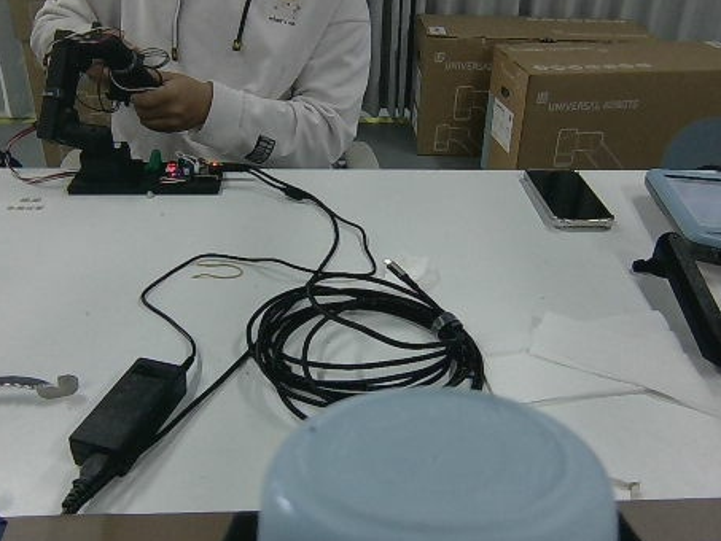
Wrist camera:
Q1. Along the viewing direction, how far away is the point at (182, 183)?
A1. That's 39.2 inches.

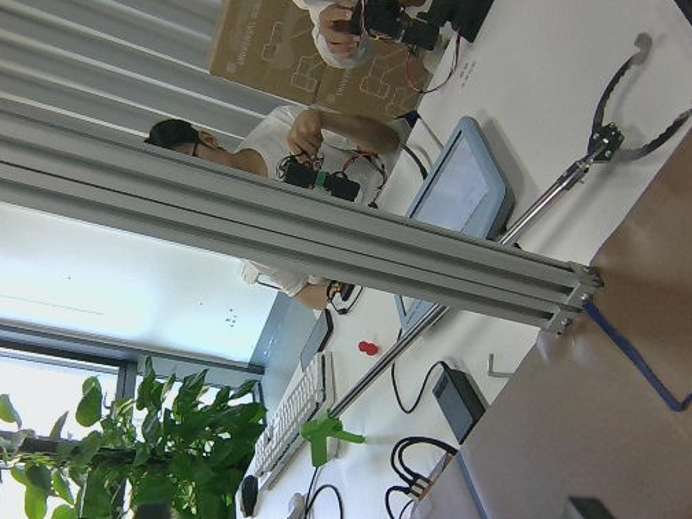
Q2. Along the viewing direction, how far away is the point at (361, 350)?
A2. That's 45.1 inches.

